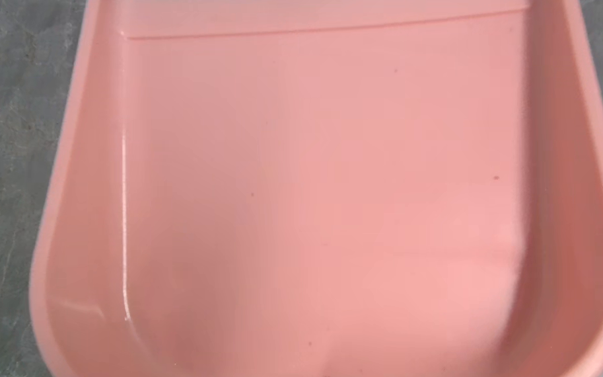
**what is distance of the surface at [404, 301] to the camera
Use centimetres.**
Its depth is about 12.7 cm.

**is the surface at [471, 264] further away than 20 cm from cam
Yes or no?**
No.

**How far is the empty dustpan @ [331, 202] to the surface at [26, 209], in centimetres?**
Around 21.1 cm, point to point.

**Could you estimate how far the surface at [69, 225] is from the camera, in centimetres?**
It's 12.1 cm away.

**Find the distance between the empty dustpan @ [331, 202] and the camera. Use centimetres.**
It's about 14.1 cm away.

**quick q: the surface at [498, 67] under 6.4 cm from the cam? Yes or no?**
No.

